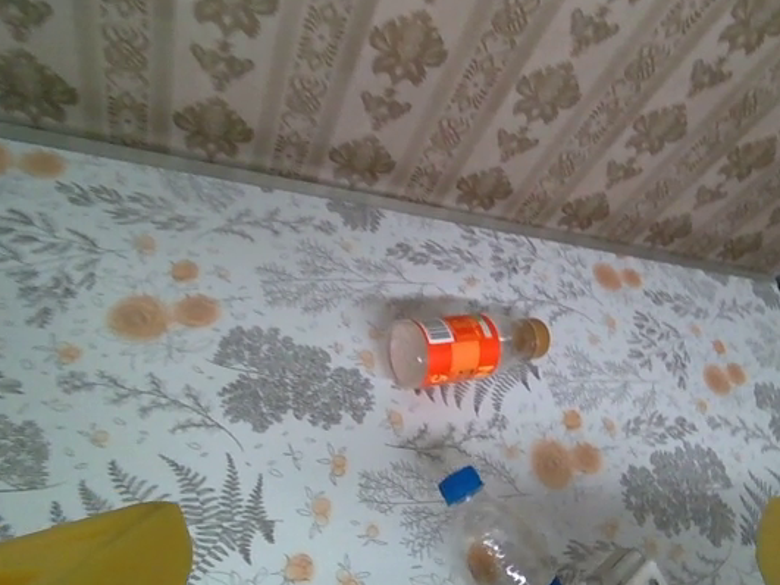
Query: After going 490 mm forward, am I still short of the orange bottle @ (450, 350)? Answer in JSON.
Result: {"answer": false}
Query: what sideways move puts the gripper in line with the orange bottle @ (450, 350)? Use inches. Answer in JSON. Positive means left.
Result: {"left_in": 0.5}
